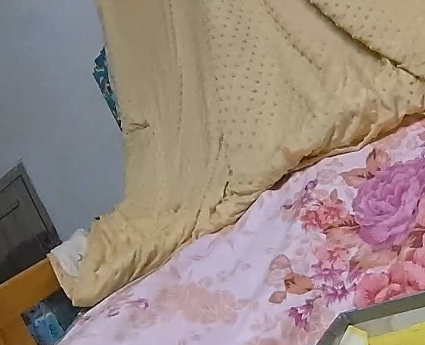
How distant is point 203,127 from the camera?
3.015 feet

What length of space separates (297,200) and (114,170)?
2.891 ft

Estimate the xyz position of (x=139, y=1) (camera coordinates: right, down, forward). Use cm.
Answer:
(-18.8, -46.7, 115.0)

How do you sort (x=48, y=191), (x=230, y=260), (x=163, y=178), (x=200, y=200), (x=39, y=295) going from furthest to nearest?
(x=48, y=191) > (x=163, y=178) > (x=200, y=200) > (x=39, y=295) > (x=230, y=260)

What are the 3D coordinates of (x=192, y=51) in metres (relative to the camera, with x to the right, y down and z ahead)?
(-0.043, -0.278, 1.011)

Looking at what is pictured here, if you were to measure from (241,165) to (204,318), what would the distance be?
312 mm

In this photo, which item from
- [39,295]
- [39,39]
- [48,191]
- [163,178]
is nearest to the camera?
[39,295]

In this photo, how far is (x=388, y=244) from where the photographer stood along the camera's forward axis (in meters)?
0.49

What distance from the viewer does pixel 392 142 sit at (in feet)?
1.94

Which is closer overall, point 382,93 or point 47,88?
point 382,93

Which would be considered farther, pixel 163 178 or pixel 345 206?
pixel 163 178

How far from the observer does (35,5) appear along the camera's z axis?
55.06 inches

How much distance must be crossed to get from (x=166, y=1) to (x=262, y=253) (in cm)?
77.2

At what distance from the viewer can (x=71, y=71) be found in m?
1.39

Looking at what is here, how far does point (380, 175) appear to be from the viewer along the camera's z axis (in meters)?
0.56

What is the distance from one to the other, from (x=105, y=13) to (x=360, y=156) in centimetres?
89.9

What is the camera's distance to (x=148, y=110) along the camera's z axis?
1.09m

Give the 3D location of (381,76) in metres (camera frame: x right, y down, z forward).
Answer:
(0.250, -0.152, 0.638)

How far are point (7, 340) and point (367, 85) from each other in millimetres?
663

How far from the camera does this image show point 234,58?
83.0 centimetres

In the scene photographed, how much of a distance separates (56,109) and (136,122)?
489 millimetres

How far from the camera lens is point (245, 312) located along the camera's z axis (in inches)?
18.78

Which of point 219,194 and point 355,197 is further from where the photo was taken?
point 219,194
